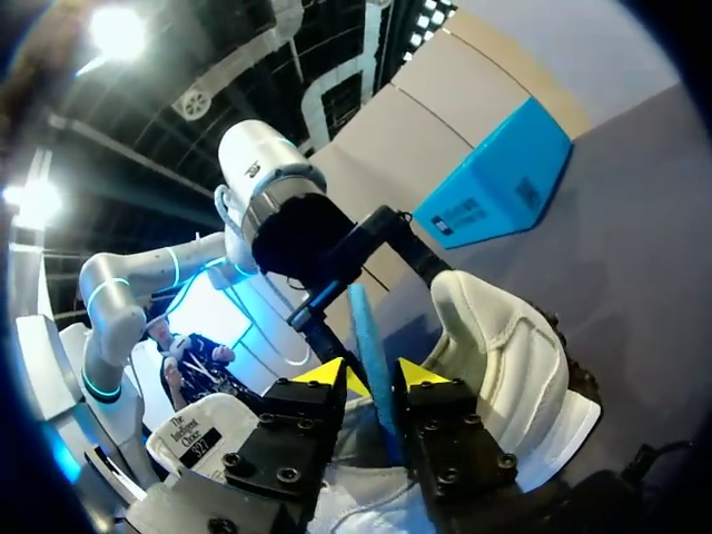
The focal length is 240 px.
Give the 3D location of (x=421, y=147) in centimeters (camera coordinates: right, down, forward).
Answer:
(42.2, -108.0, 176.7)

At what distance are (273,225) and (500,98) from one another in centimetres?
218.1

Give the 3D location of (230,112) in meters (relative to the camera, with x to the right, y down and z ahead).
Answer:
(-2.640, -3.012, 3.016)

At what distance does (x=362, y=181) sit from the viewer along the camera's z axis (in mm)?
1886

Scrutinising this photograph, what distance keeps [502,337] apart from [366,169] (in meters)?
2.03

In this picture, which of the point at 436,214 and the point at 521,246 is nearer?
the point at 521,246

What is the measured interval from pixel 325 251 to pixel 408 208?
181.7 centimetres

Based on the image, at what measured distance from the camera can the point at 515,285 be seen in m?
0.25

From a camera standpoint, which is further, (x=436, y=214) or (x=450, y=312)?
(x=436, y=214)

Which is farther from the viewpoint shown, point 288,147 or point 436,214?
point 436,214

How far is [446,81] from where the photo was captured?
4.721ft

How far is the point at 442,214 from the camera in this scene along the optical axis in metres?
0.49

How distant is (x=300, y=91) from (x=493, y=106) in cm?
412.7

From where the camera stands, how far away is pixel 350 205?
6.144 feet

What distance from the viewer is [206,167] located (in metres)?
3.61

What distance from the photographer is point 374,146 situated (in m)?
1.83

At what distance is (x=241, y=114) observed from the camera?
322.3 cm
